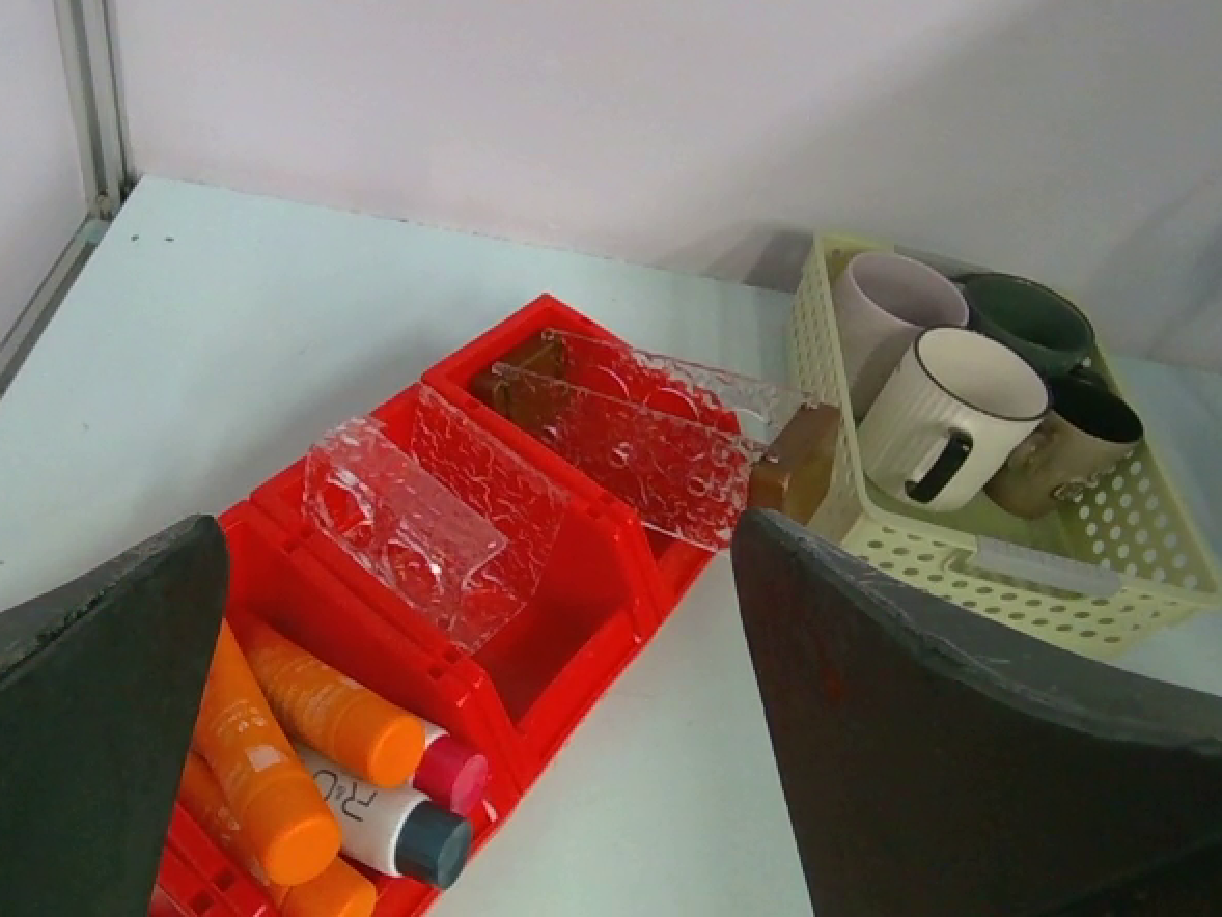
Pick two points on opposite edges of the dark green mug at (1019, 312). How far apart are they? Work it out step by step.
True span: about 9.5 cm
Endpoints: (968, 278), (1085, 357)
Span in pixels = sqrt((1085 - 968)^2 + (357 - 278)^2) = 141 px
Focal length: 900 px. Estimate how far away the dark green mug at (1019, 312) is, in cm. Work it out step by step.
Distance = focal length * true span / span in pixels = 900 * 9.5 / 141 = 60.6 cm
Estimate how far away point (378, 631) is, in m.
0.385
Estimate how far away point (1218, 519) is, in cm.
65.0
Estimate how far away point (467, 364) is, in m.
0.511
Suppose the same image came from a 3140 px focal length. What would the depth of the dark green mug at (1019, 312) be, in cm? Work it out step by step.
Distance = focal length * true span / span in pixels = 3140 * 9.5 / 141 = 211.6 cm
